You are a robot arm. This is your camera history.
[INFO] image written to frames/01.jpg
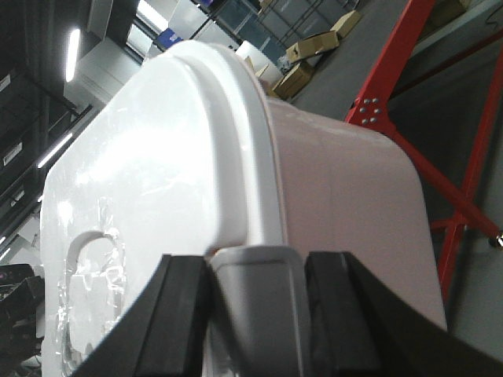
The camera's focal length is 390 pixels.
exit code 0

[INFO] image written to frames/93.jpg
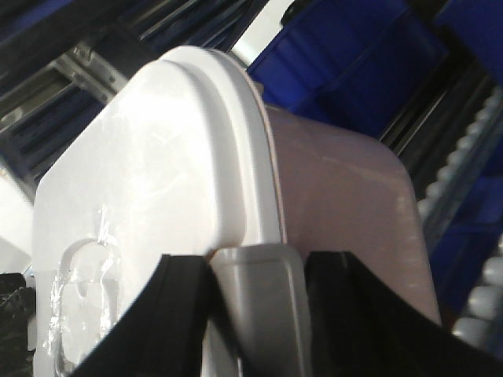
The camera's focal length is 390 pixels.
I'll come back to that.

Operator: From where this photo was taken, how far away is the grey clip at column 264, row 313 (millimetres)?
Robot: approx. 99 millimetres
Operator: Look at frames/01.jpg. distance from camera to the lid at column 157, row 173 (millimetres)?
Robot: approx. 166 millimetres
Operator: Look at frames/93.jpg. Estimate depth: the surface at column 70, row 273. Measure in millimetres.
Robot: approx. 200 millimetres
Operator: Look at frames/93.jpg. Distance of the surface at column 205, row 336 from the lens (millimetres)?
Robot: approx. 107 millimetres
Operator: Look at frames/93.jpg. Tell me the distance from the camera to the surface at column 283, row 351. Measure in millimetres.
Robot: approx. 101 millimetres
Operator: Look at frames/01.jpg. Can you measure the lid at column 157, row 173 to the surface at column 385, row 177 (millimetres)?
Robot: approx. 141 millimetres
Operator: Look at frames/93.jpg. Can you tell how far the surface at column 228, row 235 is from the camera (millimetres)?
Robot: approx. 114 millimetres
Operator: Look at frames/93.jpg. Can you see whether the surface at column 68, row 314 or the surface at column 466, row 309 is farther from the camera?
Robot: the surface at column 466, row 309
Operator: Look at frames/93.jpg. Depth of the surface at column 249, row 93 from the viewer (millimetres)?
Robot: approx. 138 millimetres
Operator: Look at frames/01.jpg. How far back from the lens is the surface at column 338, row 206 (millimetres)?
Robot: approx. 186 millimetres
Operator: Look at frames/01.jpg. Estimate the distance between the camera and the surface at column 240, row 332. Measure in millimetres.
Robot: approx. 102 millimetres
